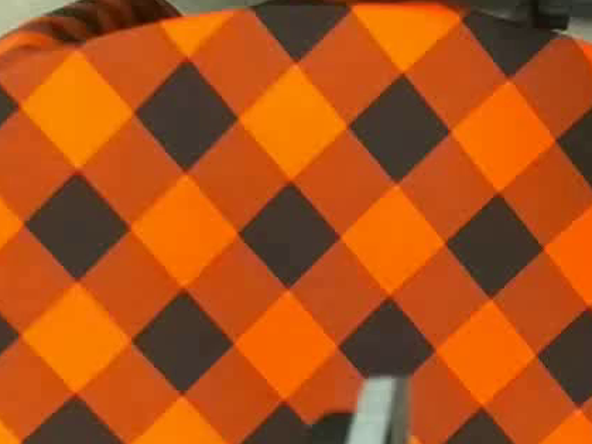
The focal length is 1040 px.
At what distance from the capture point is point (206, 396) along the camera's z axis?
0.57 metres

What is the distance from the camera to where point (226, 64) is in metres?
0.55

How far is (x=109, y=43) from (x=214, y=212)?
0.318ft

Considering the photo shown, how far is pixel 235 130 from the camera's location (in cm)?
55.2

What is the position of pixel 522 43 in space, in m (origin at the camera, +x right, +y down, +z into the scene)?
(0.117, -0.093, 0.534)

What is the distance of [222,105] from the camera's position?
21.67 inches

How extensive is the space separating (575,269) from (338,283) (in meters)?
0.13

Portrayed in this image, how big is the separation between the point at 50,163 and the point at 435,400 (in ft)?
0.77

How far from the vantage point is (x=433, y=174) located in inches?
21.50

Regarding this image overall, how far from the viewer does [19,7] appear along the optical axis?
3.841 ft

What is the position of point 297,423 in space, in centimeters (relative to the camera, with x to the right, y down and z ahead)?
(0.1, 11.0, 56.7)

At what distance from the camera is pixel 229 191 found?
55.5cm

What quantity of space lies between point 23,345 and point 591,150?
0.31 m

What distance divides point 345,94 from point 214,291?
0.12 meters

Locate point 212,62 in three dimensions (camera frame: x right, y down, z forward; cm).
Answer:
(-4.0, -7.9, 54.9)

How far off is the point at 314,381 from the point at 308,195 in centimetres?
10.0

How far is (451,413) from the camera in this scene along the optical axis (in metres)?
0.56

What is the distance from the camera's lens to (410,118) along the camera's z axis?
1.784 feet
